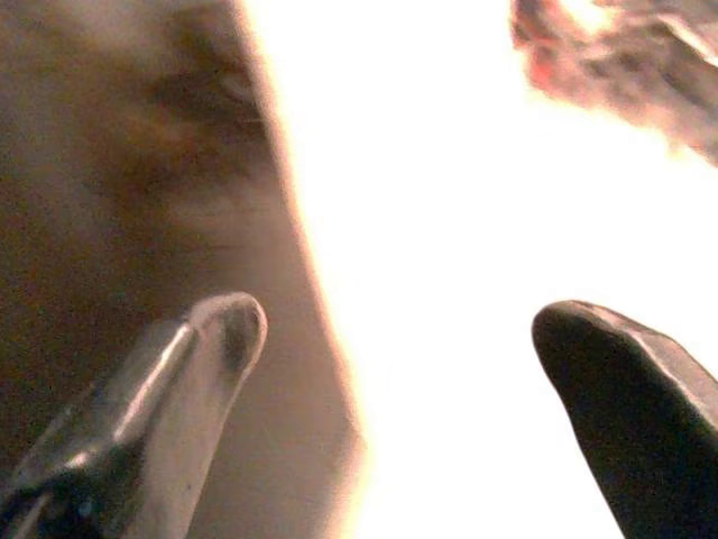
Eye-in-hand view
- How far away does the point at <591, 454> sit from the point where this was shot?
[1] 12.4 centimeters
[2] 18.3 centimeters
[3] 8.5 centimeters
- 3
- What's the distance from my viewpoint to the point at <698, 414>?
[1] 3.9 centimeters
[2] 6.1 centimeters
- 2
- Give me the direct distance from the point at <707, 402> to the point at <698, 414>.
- 0.3 centimeters
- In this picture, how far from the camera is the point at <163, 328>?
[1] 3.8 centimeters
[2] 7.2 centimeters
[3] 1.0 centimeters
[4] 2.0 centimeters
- 2
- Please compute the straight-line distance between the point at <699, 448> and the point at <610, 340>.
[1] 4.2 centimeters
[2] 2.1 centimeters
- 2
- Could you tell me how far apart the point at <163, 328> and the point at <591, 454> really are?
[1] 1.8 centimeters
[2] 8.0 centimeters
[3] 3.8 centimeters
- 2
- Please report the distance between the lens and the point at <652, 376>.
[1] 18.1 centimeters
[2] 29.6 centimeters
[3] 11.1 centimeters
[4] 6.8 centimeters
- 4
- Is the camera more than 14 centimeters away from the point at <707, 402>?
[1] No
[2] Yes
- 1
